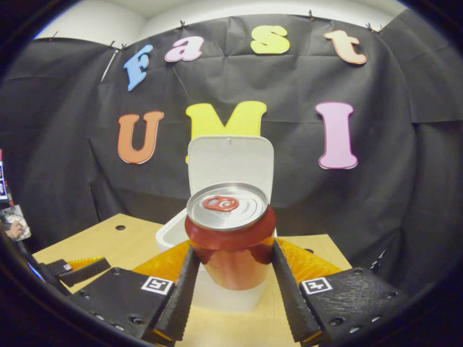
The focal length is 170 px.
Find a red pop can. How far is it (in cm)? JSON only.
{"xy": [230, 214], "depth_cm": 9.5}
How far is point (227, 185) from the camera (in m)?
0.120
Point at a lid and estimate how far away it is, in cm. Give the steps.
Pixel: (228, 158)
Endpoints: (187, 164), (273, 170)
Size in the image = √((273 − 187)² + (170 − 164)²) = 86 px
Physical size ≈ 19.5 cm
Distance from the camera = focal length × physical size / size in the image = 170 × 19.5 / 86 = 38.5 cm
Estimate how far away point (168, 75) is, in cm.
72.3
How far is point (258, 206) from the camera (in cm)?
10.1
